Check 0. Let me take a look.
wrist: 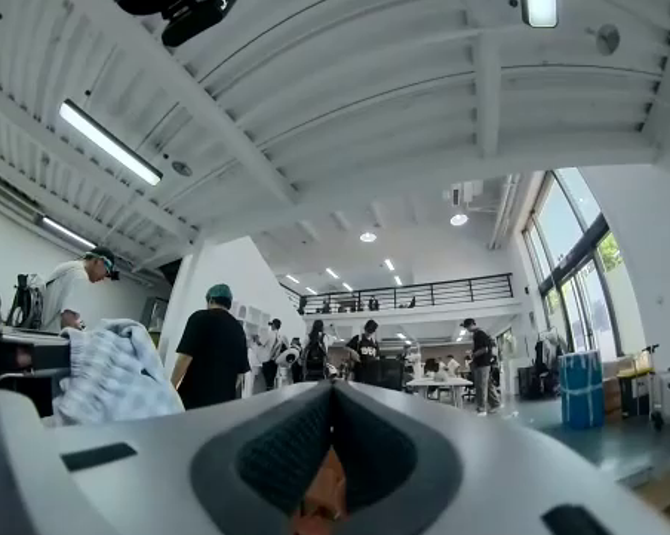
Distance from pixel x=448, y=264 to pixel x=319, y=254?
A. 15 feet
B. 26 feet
A

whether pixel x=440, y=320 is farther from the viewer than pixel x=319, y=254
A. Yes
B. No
B

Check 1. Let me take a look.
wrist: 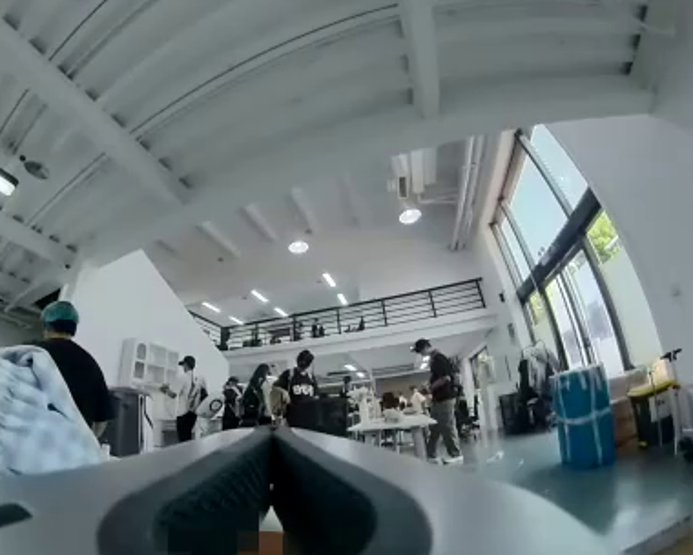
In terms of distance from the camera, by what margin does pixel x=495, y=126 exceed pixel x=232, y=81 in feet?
1 foot

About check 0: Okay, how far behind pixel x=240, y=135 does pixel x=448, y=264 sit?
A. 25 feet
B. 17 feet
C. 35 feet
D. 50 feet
B

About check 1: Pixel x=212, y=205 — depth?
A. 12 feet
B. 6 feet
B

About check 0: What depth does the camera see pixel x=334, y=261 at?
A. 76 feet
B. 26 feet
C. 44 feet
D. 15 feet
B

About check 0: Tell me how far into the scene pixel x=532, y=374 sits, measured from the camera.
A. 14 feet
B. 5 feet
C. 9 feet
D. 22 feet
A

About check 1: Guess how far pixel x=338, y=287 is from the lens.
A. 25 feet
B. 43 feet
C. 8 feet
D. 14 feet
A

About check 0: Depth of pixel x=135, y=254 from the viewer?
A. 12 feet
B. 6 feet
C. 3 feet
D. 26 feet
A

